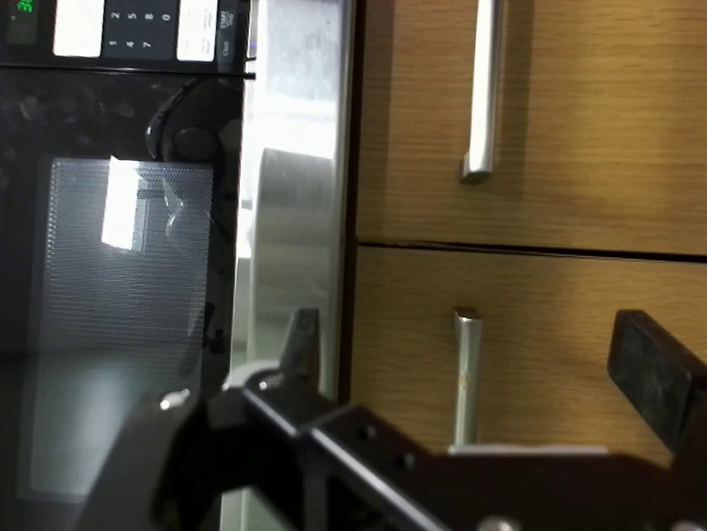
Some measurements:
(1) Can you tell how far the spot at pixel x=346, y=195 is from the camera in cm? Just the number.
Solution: 22.6
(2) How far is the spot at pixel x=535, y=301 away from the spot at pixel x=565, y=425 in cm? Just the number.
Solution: 5.8
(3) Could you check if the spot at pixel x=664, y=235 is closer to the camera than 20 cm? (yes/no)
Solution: No.
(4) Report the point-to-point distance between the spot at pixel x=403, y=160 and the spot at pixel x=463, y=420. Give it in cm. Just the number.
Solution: 11.7
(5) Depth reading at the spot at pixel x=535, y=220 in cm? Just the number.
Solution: 24.3
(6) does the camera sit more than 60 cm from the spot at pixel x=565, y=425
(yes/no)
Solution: No.
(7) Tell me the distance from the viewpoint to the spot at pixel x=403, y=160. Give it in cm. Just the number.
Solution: 24.2
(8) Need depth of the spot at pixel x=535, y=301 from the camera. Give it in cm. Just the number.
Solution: 24.3
